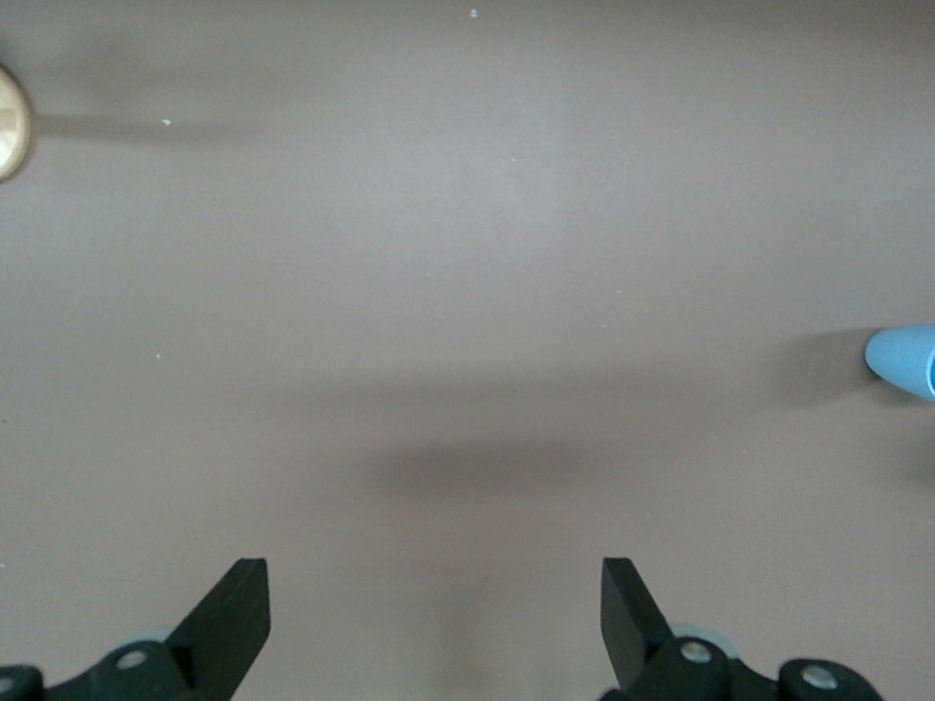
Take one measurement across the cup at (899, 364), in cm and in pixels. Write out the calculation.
True span ≈ 6.4 cm
Edges: (899, 326), (899, 389)
Span in pixels = 389 − 326 = 63 px
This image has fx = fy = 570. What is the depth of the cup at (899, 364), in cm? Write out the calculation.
Distance from the camera = focal length × true span ÷ span in pixels = 570 × 6.4 ÷ 63 = 57.9 cm
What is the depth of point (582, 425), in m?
0.63
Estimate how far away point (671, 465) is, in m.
0.63
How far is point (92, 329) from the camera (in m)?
0.60
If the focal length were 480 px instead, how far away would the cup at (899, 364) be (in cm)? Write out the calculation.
Distance from the camera = focal length × true span ÷ span in pixels = 480 × 6.4 ÷ 63 = 48.8 cm
